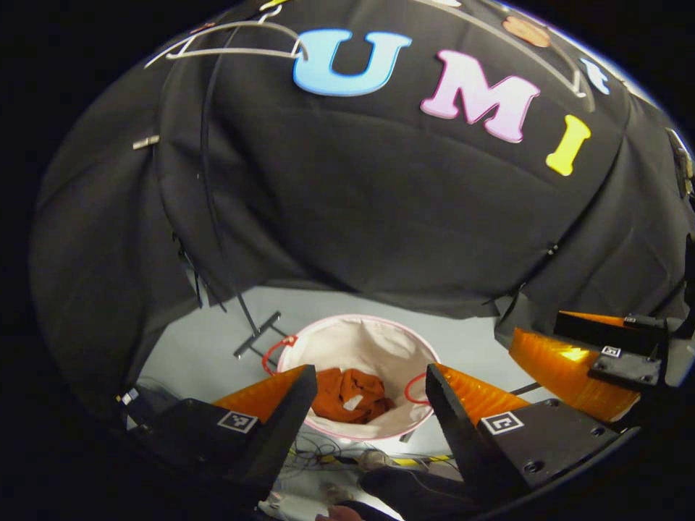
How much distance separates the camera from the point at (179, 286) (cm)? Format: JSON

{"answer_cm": 87.7}

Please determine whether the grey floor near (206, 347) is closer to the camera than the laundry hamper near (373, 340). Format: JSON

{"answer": false}

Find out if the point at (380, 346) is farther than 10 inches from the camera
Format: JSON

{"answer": true}

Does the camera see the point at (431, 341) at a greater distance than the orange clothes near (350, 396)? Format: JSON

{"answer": true}

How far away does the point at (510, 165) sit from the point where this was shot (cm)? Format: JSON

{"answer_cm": 55.6}

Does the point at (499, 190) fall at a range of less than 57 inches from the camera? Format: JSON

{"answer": true}

